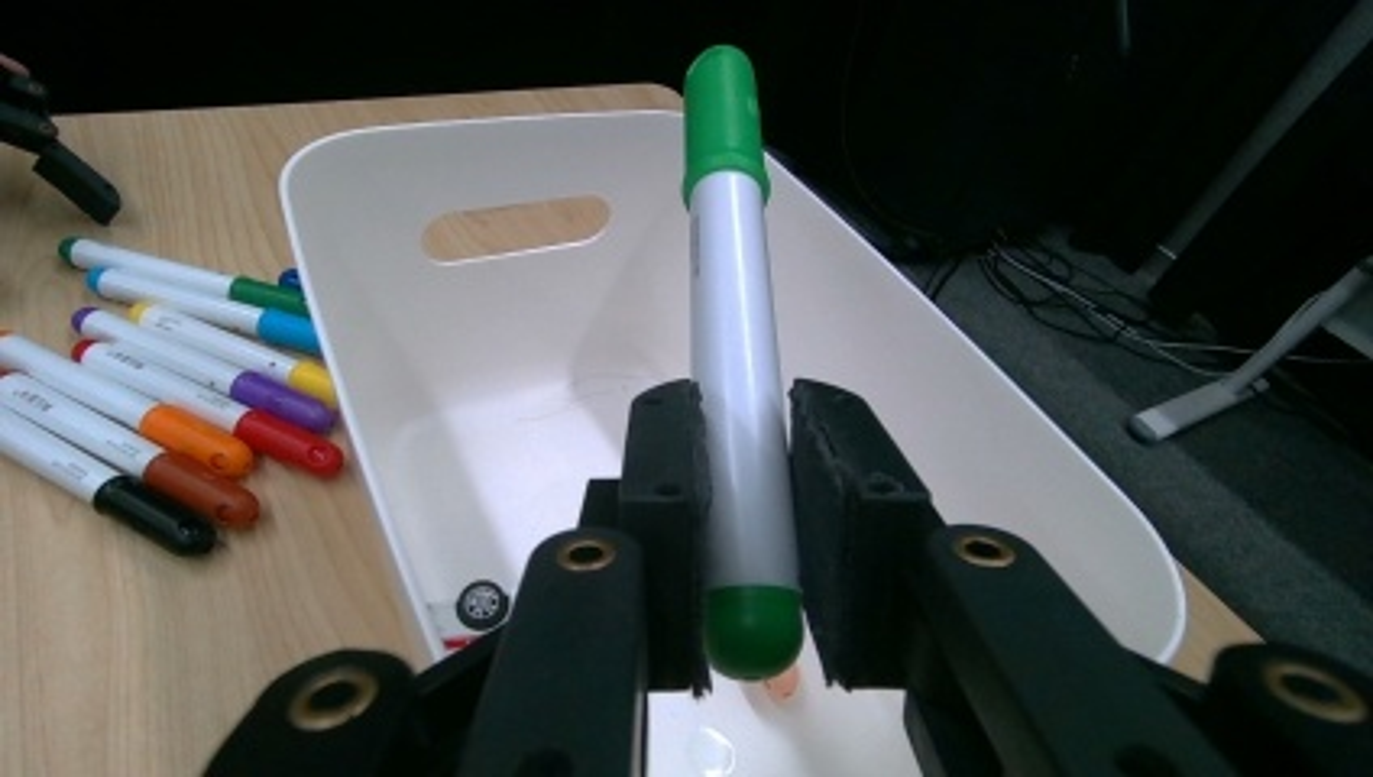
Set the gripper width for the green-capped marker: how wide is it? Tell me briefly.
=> Probably around 14 mm.
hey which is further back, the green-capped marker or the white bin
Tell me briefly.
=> The white bin.
